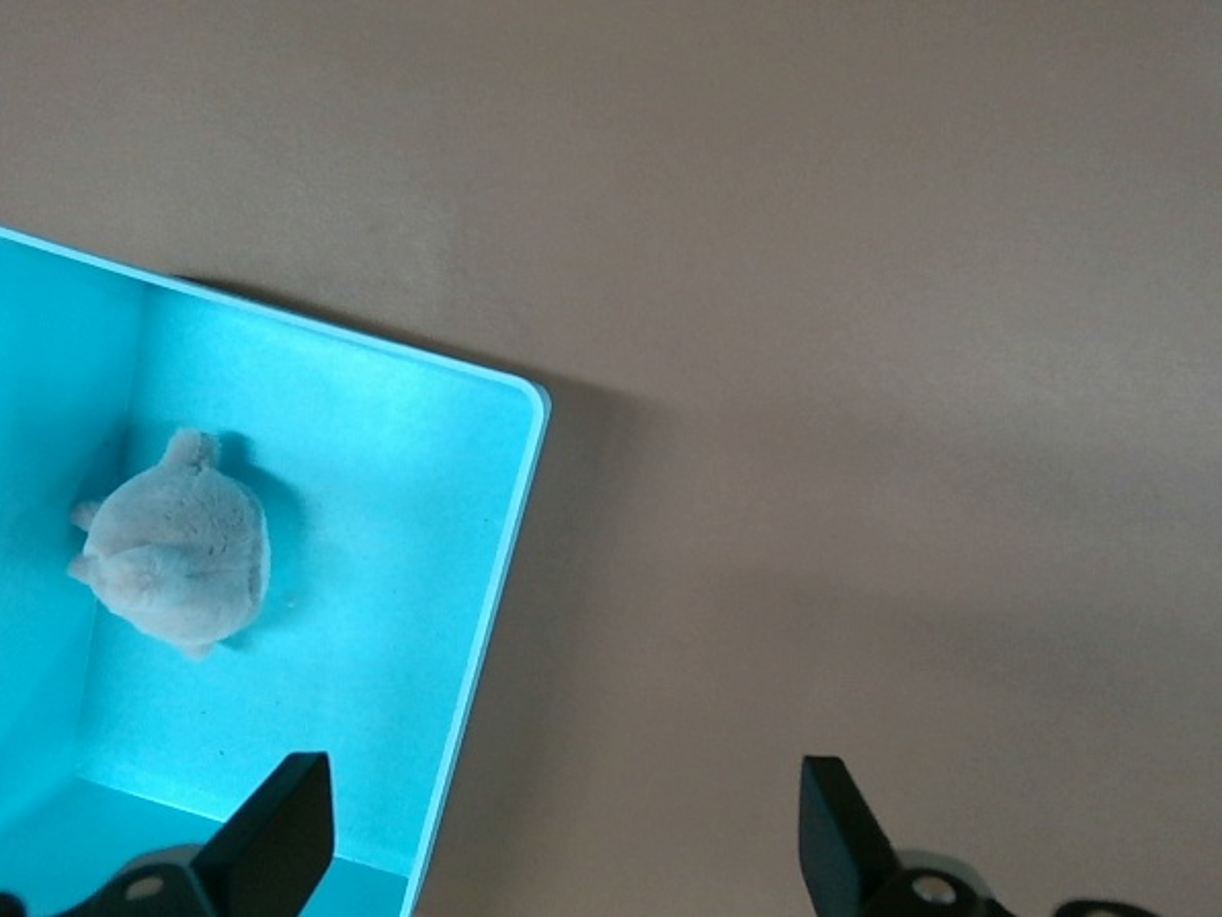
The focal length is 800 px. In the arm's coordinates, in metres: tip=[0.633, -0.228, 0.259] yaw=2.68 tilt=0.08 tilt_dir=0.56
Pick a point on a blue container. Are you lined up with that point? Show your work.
Blue container: at (105, 749)
Going straight down, the gripper lands at: (618, 539)
Offset right in the picture ≈ -0.306 m
Offset up in the picture ≈ -0.124 m
Picture right, in the arm's axes = (cos(yaw), sin(yaw)) = (cos(2.68), sin(2.68)) = (-0.895, 0.445)
Picture up, in the arm's axes = (-sin(yaw), cos(yaw)) = (-0.445, -0.895)
Move = offset right · picture right + offset up · picture up = -0.306 · (-0.895, 0.445) + (-0.124) · (-0.445, -0.895) = (0.329, -0.025) m
New position = tip + move = (0.633, -0.228) + (0.329, -0.025) = (0.962, -0.253) m
Length of the move = √(0.329² + (-0.025)²) = 0.330 m
Lined up (within 0.02 m)? 0.330 ≥ 0.02, so no
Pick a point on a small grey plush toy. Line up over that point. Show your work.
Small grey plush toy: at (173, 559)
Going straight down, the gripper lands at: (618, 539)
Offset right in the picture ≈ -0.193 m
Offset up in the picture ≈ 0.011 m (measured in the arm's xy plane; from this camera angle, the point appears below the landing spot)
Picture right, in the arm's axes = (cos(yaw), sin(yaw)) = (cos(2.68), sin(2.68)) = (-0.895, 0.445)
Picture up, in the arm's axes = (-sin(yaw), cos(yaw)) = (-0.445, -0.895)
Move = offset right · picture right + offset up · picture up = -0.193 · (-0.895, 0.445) + 0.011 · (-0.445, -0.895) = (0.168, -0.096) m
New position = tip + move = (0.633, -0.228) + (0.168, -0.096) = (0.801, -0.324) m
Length of the move = √(0.168² + (-0.096)²) = 0.193 m
Lined up to begin with (within 0.02 m)? 0.193 ≥ 0.02, so no
